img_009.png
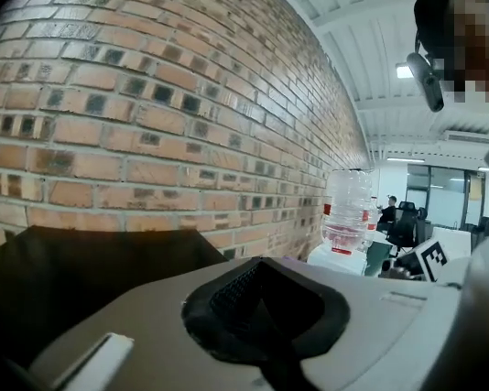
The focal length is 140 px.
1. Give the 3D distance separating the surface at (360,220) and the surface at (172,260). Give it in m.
~0.774m
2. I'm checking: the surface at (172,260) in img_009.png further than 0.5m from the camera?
no
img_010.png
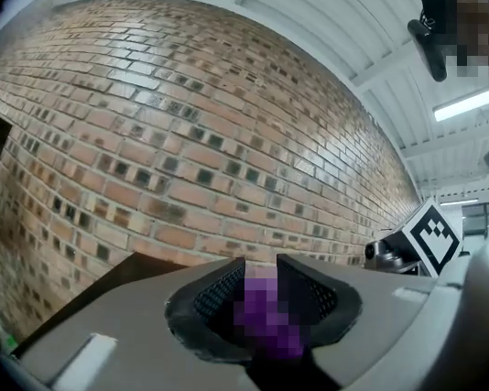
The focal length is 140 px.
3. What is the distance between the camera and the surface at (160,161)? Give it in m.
~0.361m
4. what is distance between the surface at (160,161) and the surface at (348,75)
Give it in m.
~1.955m
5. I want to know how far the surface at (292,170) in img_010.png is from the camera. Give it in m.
~0.509m
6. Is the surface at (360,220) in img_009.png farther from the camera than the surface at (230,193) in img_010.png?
yes
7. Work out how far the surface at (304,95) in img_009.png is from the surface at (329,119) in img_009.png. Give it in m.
~0.390m
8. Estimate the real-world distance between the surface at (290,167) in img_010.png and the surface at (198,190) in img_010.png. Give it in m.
~0.339m
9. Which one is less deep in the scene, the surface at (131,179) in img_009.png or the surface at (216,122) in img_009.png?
the surface at (131,179) in img_009.png
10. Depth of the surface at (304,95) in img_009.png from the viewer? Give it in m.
~0.584m
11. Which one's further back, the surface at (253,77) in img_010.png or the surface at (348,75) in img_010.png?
the surface at (348,75) in img_010.png
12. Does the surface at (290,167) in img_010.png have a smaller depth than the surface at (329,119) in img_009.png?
yes
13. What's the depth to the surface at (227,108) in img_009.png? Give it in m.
~0.355m
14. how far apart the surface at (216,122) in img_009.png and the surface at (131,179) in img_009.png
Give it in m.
~0.252m
